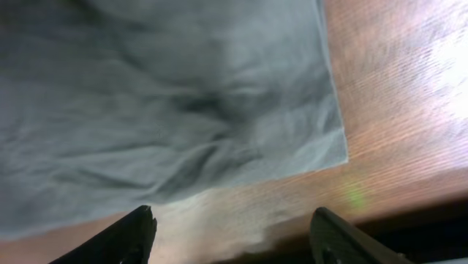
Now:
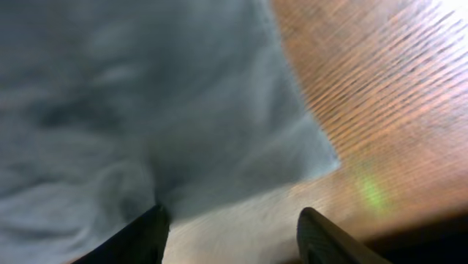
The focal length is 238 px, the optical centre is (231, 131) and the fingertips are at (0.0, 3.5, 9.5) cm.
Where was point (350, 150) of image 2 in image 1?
[353, 156]
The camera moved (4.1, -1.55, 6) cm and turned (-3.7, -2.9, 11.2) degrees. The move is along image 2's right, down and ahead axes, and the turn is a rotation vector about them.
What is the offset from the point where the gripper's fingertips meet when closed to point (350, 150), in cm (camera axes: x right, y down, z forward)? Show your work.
In image 1: (353, 156)
Lens distortion: small
With the camera's turn undone = (353, 156) rotated by (3.7, 2.9, -11.2) degrees = (369, 115)
Shift in y = 115 - 150 = -35 px
Pixels from centre = 115 - 131 = -16 px
Depth = (focal length * move down - pixels from centre * move ahead) / shift = (238 * (-1.55) - (-16) * 6) / (-35) = (-368.9 - (-96)) / (-35) = -272.9 / (-35) = 7.8 cm
Right of the camera = (x - centre x) * depth / focal length = (350 - 231) * 7.8 / 238 = 3.9 cm
Down from the camera = (y - centre y) * depth / focal length = (150 - 131) * 7.8 / 238 = 0.6 cm
Offset = (right, down, depth) - fingertips = (3.9, 0.6, 7.8) - (0.0, 3.5, 9.5) = (3.9, -2.9, -1.7) cm
Between the fingers? no
